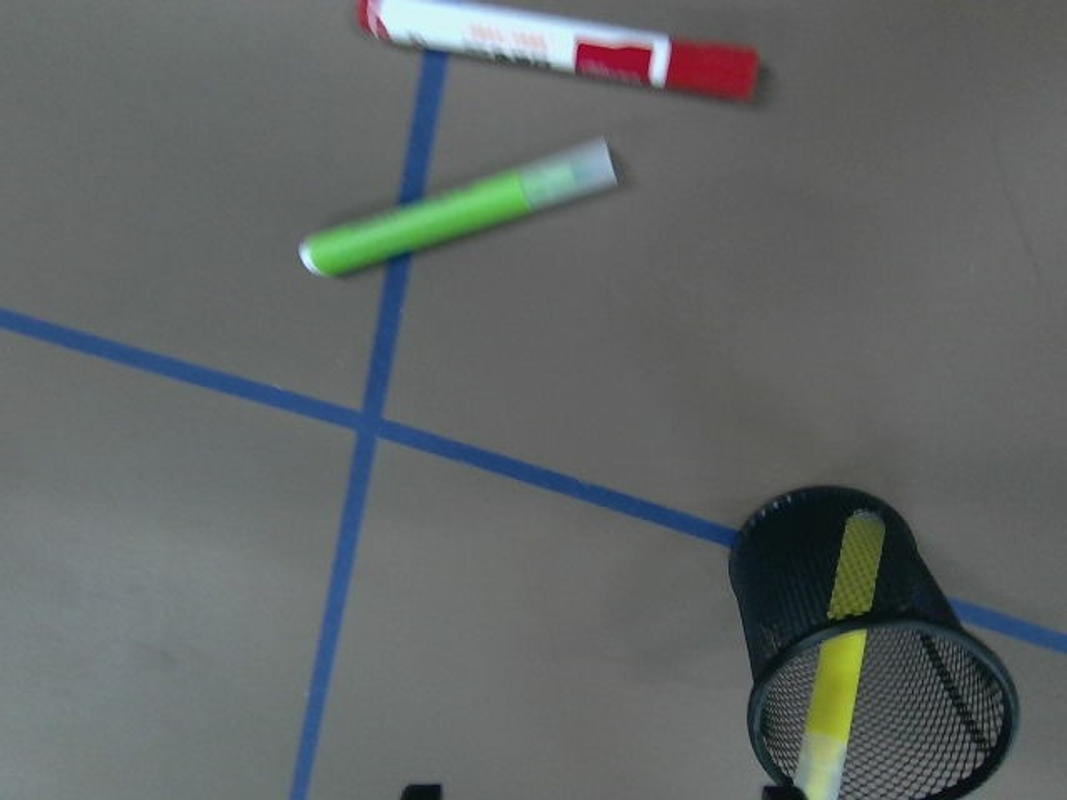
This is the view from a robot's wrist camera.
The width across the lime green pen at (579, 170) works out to 1.7 centimeters.
